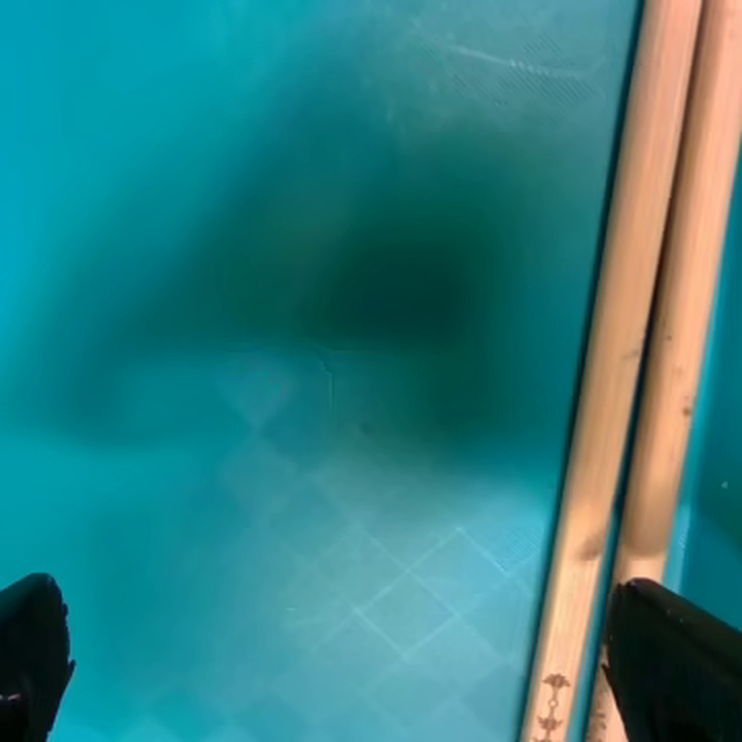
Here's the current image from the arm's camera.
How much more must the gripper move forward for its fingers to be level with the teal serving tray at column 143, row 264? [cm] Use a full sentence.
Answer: For the fingertips to be even with the teal serving tray at column 143, row 264, the arm must advance 3.8 centimeters.
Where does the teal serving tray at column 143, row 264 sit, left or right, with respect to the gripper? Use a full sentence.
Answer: To line up with the teal serving tray at column 143, row 264, the gripper must shift left.
